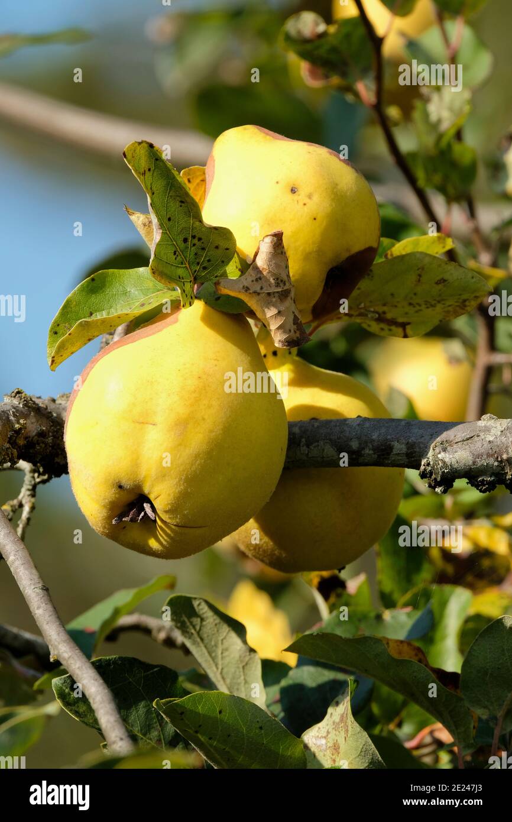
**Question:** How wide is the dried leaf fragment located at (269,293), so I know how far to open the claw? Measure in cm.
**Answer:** 2.4

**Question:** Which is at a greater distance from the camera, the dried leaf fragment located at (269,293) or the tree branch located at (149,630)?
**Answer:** tree branch

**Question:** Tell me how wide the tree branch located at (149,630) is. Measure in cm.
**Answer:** 0.9

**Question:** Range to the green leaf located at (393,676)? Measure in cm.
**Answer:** 48.7

